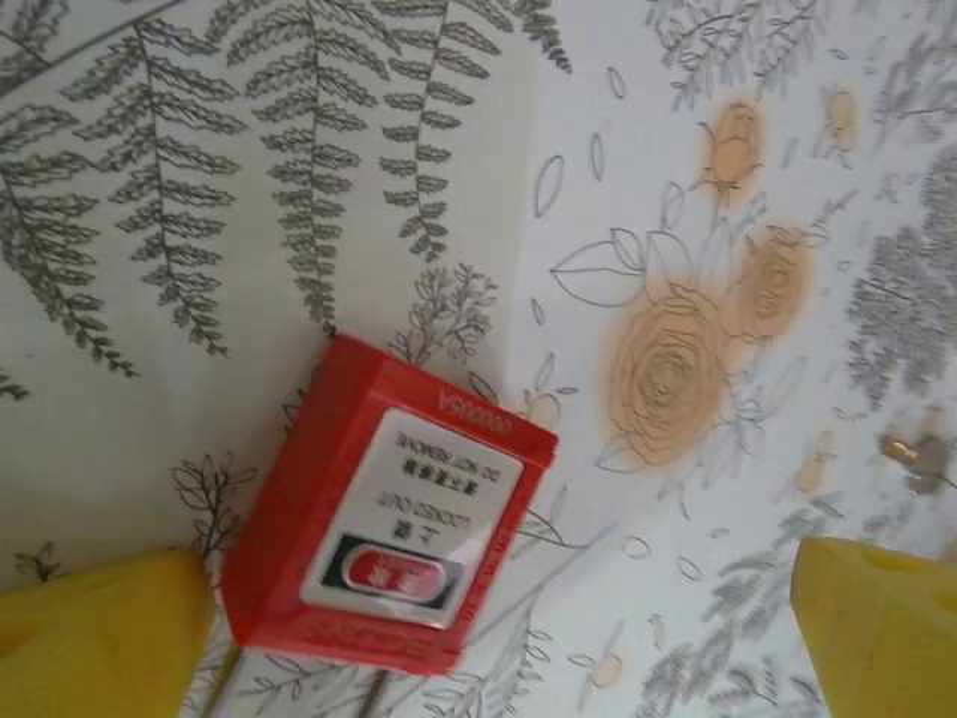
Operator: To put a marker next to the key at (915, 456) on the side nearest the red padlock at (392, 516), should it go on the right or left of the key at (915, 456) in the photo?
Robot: Left.
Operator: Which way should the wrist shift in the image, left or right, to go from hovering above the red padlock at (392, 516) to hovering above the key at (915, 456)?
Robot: Right.
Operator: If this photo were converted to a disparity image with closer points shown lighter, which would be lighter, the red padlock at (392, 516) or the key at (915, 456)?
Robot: The red padlock.
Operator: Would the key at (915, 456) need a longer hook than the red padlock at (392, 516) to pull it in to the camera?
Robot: Yes.
